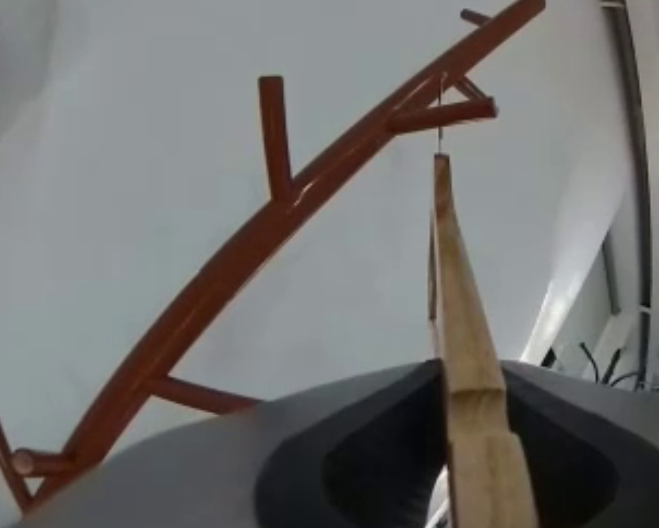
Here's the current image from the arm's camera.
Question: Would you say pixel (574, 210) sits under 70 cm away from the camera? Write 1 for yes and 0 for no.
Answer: 0

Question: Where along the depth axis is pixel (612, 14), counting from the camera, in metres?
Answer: 0.733 m

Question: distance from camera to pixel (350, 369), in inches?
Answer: 26.9 in

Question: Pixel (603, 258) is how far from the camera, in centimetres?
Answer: 168.2 cm

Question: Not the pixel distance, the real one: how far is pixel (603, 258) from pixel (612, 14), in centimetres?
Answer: 157.9 cm

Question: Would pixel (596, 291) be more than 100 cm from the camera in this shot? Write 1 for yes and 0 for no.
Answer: 1

